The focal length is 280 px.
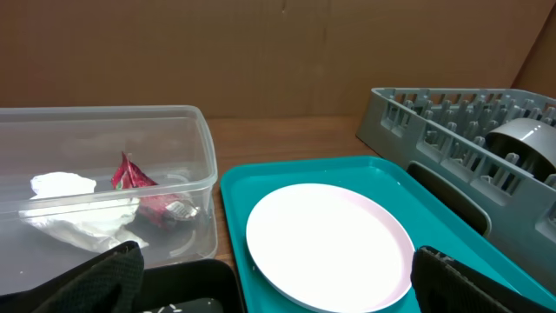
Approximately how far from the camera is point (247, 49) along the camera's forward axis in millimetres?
559

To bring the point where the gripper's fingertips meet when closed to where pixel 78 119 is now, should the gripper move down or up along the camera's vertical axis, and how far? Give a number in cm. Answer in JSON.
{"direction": "up", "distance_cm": 8.0}

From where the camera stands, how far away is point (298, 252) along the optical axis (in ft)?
1.006

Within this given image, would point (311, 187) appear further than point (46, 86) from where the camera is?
No

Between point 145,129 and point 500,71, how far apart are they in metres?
0.954

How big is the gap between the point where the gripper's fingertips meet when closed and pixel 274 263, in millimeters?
207

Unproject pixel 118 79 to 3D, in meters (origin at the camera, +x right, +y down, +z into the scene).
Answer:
(-0.297, -0.145, 0.518)

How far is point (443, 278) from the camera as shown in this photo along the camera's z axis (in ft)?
0.258

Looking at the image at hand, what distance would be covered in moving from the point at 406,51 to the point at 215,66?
0.453 meters

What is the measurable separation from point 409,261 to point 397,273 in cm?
2.0

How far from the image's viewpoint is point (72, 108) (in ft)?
1.106

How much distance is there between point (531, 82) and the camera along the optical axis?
2.780 ft

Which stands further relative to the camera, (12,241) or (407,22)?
(407,22)

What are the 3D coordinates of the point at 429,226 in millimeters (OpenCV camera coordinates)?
(202, 92, 377)

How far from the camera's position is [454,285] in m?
0.074

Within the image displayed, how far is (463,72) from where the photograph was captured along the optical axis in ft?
2.515

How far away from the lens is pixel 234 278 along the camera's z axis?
9.44 inches

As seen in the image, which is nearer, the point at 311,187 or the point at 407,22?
the point at 311,187

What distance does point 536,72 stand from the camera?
0.834m

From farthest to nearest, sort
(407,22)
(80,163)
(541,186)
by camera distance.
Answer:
(407,22), (80,163), (541,186)

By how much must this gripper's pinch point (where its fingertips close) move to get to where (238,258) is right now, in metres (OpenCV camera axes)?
(-0.040, 0.068, 0.190)

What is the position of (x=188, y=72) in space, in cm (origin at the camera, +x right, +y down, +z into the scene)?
(-17.7, -16.6, 54.9)

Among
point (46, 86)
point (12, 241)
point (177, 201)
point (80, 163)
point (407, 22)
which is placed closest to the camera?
point (177, 201)

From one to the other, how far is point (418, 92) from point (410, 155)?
0.210 meters

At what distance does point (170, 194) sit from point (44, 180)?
0.180 metres

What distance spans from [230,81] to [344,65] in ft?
0.859

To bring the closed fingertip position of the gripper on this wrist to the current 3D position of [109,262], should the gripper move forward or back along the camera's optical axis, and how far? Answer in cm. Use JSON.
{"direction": "back", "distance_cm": 1.8}
